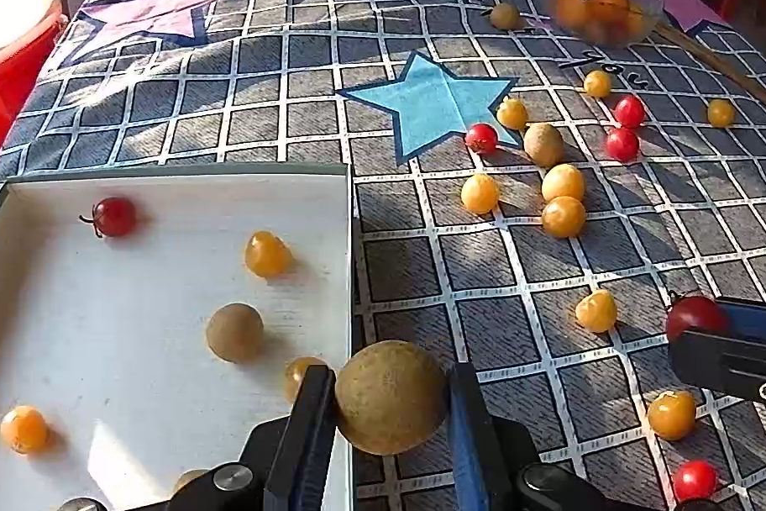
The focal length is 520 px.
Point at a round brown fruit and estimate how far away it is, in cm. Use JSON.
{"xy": [392, 386], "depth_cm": 10.6}
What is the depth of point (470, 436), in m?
0.092
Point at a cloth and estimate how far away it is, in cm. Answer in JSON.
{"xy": [742, 212], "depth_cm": 29.7}
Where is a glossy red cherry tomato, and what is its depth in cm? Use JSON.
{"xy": [695, 310], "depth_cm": 14.6}
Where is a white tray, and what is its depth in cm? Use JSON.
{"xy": [56, 318], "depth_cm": 22.5}
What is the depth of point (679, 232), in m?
0.280
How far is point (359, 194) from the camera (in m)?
0.290
